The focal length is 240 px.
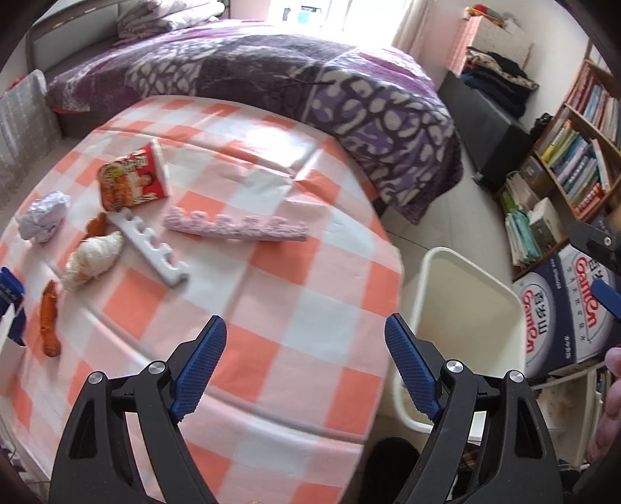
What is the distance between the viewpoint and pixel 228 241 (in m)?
0.225

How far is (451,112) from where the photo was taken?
4.165 feet

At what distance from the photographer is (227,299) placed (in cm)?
19.8

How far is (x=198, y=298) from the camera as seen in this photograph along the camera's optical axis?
19.3cm

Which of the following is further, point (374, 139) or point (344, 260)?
point (374, 139)

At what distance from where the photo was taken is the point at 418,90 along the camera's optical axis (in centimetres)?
38.6

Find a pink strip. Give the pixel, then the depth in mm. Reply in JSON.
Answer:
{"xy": [236, 228], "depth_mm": 217}

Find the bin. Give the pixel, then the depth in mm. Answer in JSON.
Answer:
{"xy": [465, 294], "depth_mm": 300}

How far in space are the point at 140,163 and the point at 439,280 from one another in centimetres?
40.9

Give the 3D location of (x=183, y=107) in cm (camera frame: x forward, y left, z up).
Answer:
(34.7, 23.4, 28.6)

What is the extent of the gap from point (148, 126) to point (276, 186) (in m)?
0.275

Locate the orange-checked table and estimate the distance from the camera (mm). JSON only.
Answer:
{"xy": [271, 294], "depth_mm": 208}

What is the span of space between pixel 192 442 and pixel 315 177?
1.040 ft

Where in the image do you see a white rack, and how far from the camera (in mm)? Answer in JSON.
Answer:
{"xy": [149, 248], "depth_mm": 192}

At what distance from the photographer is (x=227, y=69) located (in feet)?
1.170

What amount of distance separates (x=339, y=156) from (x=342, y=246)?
178 mm

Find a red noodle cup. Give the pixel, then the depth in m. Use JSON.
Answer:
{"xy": [132, 180], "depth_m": 0.203}

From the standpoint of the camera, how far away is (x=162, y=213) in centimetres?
22.9

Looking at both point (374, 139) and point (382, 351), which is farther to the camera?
point (374, 139)

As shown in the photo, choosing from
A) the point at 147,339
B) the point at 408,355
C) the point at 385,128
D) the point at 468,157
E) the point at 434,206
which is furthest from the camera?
the point at 468,157

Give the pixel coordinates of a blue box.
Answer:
(9, 302)

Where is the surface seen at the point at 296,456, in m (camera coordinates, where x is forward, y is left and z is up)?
(0.139, 0.007, -0.157)

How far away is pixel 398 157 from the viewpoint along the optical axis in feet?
1.227
